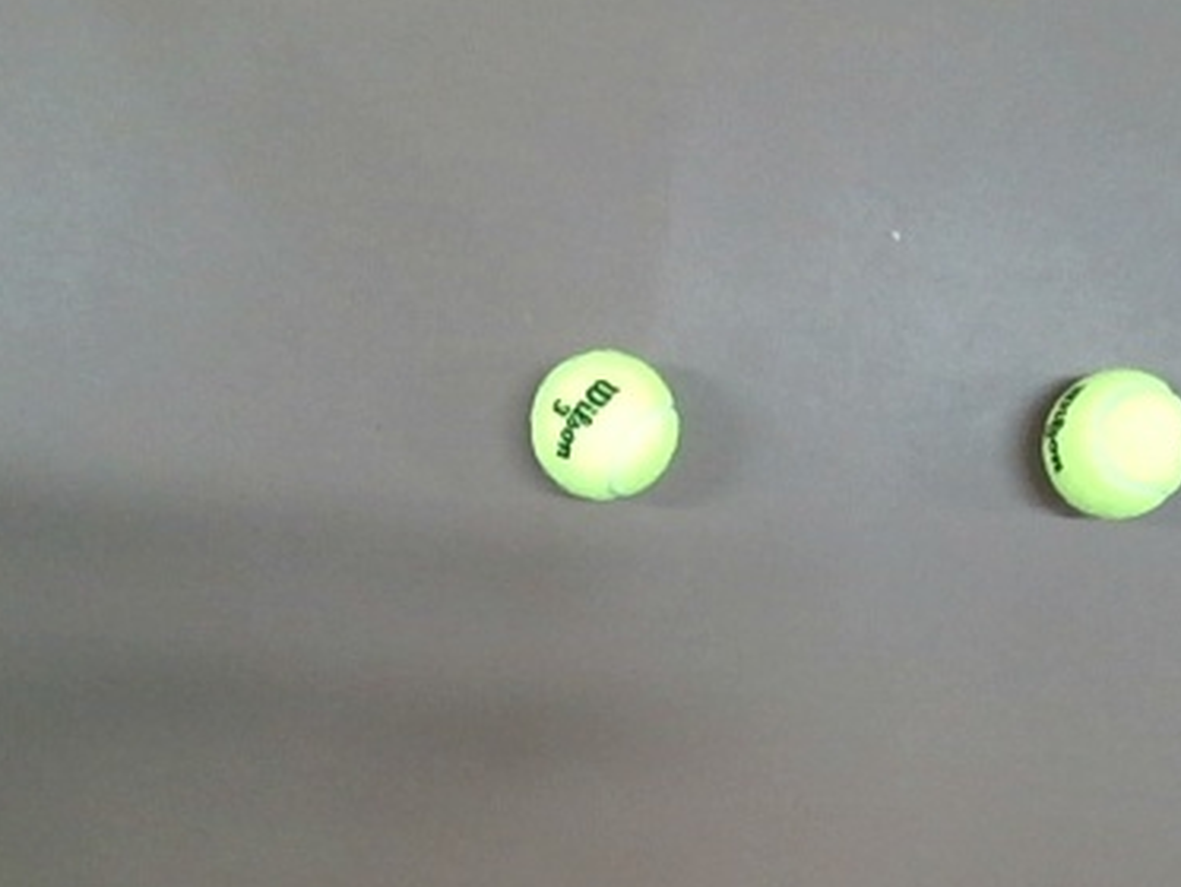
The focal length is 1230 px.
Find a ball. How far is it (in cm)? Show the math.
Position in the image: (606, 426)
Endpoints: (606, 350), (606, 498)
Size in pixels = 498 - 350 = 148 px
Actual size: about 6.7 cm
Distance = focal length * actual size / size in pixels = 1230 * 6.7 / 148 = 55.7 cm
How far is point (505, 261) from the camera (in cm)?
59.2
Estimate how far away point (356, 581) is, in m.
0.613
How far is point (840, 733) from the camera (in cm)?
62.5
